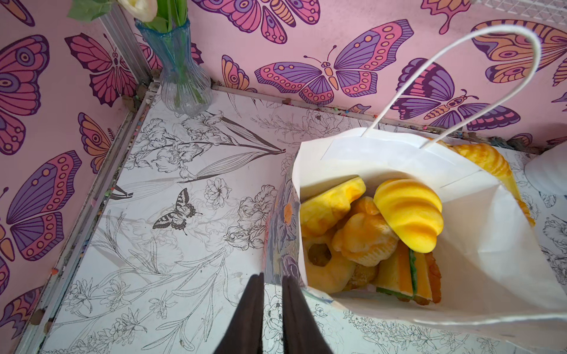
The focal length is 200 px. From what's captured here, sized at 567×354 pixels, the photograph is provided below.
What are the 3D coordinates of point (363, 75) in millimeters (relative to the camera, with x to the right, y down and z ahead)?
(203, -213, 463)

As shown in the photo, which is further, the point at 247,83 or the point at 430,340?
the point at 247,83

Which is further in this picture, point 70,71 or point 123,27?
point 123,27

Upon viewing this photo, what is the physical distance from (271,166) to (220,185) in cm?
11.9

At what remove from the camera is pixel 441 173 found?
0.206 m

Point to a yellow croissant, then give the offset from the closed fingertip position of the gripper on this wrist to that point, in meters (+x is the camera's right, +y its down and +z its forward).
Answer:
[408,214], offset (0.131, -0.012, 0.103)

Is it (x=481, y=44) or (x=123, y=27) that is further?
(x=123, y=27)

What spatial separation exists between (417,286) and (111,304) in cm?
45.2

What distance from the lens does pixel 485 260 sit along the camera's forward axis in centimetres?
18.4

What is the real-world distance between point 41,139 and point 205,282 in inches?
13.88

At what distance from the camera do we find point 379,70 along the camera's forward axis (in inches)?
17.51

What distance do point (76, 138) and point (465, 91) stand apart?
0.831m

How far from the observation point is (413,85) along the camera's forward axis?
456 millimetres

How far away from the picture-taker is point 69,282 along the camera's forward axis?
0.339m

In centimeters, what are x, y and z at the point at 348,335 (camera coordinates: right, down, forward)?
(12.8, 27.2, 35.6)

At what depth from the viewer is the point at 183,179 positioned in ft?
1.390

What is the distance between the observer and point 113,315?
32.7 centimetres

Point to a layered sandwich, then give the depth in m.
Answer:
(408, 273), 0.225 m

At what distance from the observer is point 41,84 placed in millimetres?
316
